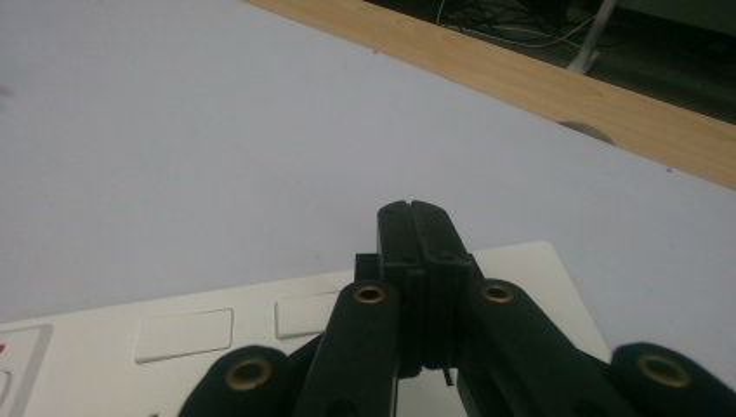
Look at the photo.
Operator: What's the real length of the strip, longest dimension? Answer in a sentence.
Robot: My estimate is 3.1 cm.
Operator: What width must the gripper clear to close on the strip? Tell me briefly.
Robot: 1.4 cm or so.
